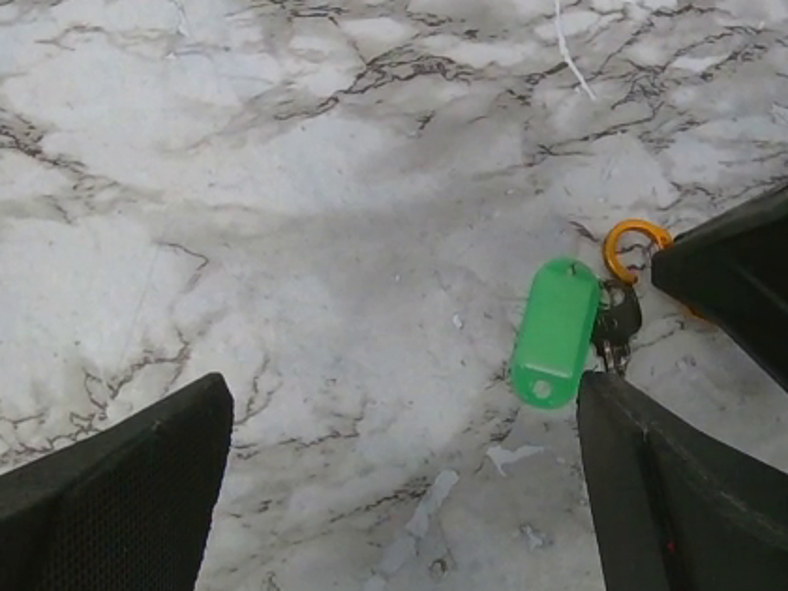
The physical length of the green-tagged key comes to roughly five centimetres.
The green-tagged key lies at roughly twenty-three centimetres from the camera.
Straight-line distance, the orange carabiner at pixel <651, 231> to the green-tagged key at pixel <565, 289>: four centimetres.
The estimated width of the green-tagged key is two centimetres.
